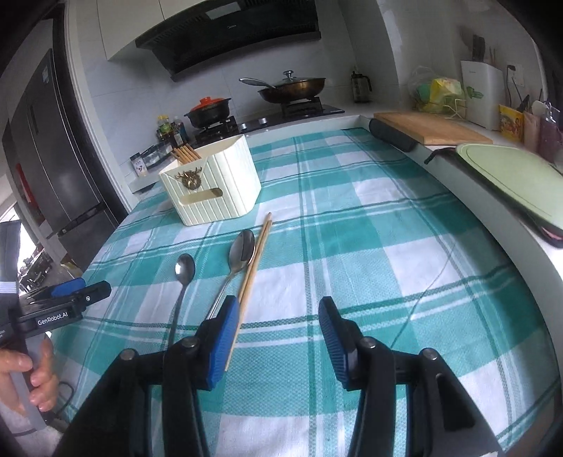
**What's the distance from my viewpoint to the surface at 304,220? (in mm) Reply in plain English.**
Maybe 330 millimetres.

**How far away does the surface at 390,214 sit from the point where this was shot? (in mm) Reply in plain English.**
Maybe 286 millimetres.

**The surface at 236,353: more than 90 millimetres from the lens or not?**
Yes

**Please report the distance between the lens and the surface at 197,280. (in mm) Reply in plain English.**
Close to 288 millimetres.

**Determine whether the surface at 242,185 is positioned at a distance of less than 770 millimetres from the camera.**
Yes

